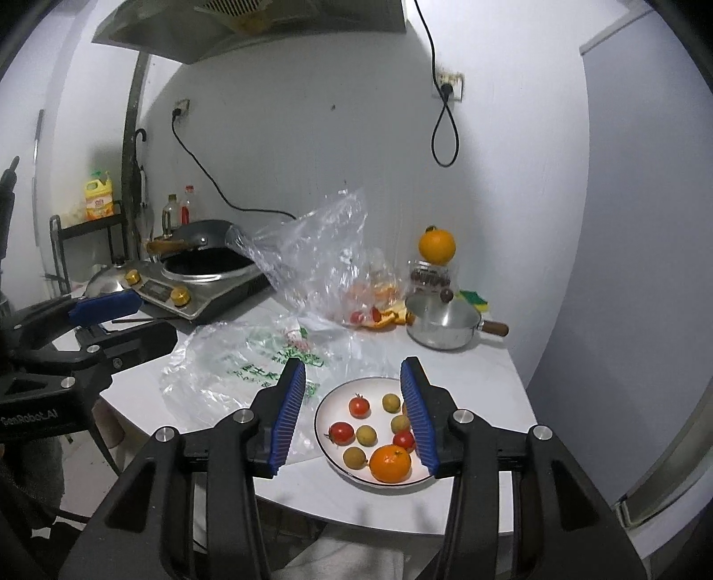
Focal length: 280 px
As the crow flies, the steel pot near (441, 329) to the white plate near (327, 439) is 30.1 centimetres.
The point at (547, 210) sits 64.3 centimetres from the camera.
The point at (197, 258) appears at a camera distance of 59.8 centimetres.
